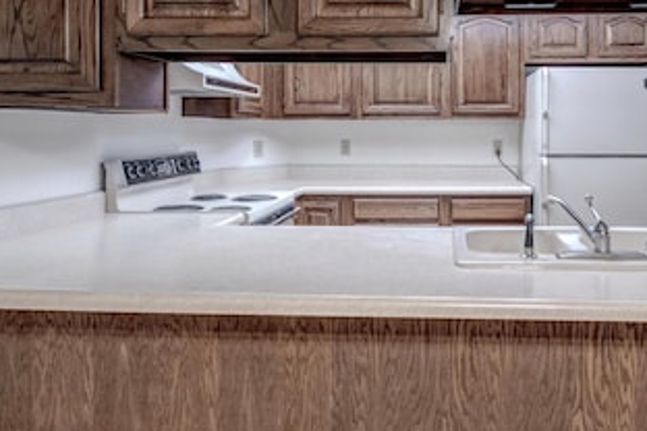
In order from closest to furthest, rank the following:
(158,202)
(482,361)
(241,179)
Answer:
1. (482,361)
2. (158,202)
3. (241,179)

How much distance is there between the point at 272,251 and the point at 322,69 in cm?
253

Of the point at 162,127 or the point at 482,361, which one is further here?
the point at 162,127

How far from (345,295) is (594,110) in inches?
102

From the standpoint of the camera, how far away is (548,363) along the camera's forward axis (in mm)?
1518

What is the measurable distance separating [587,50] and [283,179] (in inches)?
84.7

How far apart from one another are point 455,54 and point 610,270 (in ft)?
8.86

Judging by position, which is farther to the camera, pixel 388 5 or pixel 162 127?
pixel 162 127

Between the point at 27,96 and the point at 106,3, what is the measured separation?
35cm

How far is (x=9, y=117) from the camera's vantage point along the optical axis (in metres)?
2.26

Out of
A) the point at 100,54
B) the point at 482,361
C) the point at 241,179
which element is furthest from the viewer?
the point at 241,179

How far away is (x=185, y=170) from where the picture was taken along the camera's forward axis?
346 centimetres

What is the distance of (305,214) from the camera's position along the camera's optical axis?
156 inches

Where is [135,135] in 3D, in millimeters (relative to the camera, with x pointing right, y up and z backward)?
(-796, 360, -3070)

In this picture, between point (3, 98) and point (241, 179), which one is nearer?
point (3, 98)

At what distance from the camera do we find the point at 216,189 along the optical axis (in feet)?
13.2

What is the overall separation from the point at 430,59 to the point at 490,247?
65 cm

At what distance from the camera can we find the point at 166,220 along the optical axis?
2.65 meters

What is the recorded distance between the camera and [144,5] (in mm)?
1807

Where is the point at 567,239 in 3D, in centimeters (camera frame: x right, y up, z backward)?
(83, -8, -220)

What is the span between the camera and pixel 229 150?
416 centimetres

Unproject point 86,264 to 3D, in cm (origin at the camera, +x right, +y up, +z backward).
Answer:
(-59, -11, -185)

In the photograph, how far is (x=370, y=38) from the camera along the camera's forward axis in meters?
1.73
